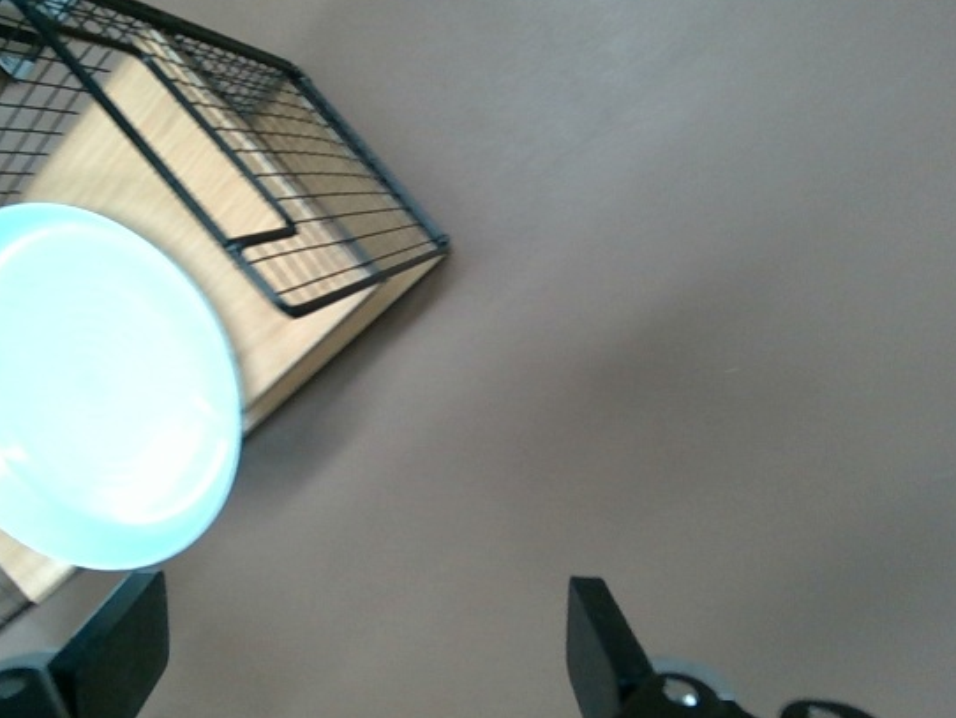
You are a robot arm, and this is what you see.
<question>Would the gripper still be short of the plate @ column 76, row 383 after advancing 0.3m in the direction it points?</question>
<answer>no</answer>
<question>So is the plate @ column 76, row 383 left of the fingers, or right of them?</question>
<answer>left</answer>
